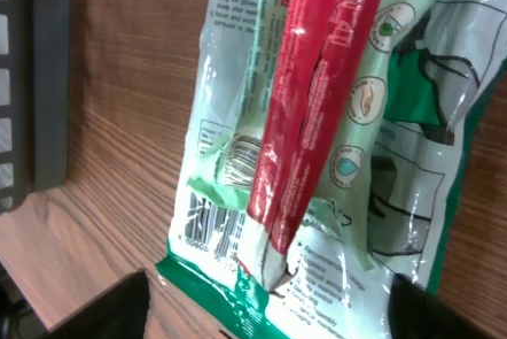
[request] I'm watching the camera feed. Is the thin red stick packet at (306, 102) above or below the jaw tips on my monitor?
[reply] above
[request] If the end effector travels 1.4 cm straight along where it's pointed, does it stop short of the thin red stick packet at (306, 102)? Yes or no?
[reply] yes
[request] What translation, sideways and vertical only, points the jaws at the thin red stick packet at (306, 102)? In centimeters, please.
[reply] right 1.0, up 4.2
